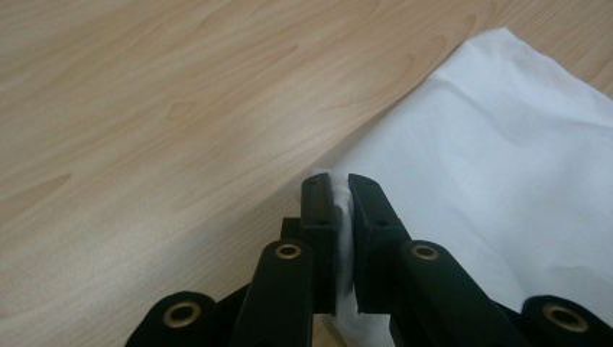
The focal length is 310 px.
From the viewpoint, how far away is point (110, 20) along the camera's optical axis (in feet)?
0.760

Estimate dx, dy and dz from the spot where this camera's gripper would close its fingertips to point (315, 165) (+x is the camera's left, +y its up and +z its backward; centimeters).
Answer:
(0.4, 1.3, -9.1)

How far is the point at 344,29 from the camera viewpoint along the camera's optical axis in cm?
26.0

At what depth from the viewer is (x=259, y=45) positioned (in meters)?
0.240

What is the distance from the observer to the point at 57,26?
0.730 feet

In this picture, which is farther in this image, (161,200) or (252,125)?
(252,125)

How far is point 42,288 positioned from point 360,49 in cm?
25.5

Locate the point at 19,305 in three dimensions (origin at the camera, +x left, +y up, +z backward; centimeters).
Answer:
(13.9, -6.4, -15.1)

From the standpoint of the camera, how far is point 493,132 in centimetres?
22.5

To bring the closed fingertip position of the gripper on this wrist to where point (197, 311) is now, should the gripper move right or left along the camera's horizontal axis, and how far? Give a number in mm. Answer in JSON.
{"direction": "left", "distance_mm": 29}

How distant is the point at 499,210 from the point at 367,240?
0.175 meters

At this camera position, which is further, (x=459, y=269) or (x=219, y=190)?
(x=219, y=190)

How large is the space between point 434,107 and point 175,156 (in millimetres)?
179

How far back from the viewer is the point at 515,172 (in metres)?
0.215

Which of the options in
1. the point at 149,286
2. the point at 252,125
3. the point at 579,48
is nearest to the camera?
the point at 149,286

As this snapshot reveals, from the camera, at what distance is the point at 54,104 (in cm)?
19.7

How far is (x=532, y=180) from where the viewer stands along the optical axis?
21.4 cm

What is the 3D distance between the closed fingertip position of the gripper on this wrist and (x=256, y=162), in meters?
0.096

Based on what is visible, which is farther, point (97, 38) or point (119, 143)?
point (97, 38)

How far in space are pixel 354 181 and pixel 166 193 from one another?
0.428ft

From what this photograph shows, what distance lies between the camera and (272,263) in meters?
0.065

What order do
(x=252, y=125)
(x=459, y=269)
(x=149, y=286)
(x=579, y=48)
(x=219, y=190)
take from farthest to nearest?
(x=579, y=48)
(x=252, y=125)
(x=219, y=190)
(x=149, y=286)
(x=459, y=269)

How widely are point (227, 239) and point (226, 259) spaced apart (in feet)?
0.037

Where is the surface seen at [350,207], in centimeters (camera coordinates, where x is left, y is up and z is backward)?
(-1.2, -1.0, -9.0)

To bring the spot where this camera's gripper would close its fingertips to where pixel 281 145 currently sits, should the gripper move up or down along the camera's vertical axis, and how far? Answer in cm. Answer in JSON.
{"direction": "up", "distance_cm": 2.6}

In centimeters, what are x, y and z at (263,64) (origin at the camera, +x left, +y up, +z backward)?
(3.2, 8.1, -23.3)
